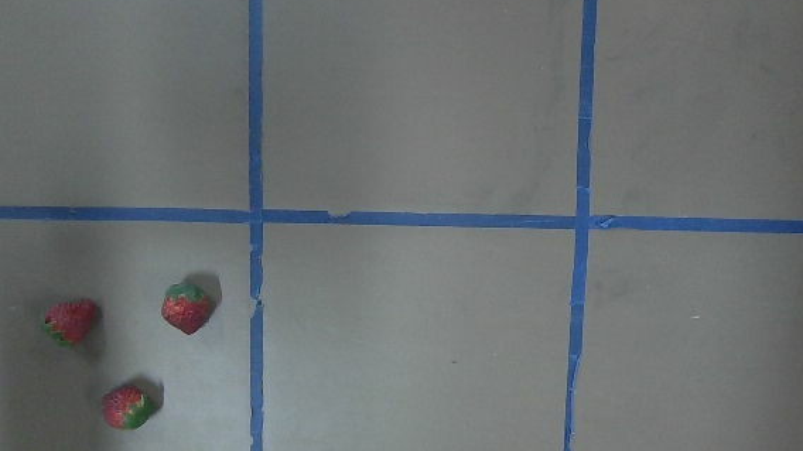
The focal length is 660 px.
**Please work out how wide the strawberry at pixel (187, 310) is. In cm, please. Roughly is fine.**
3 cm

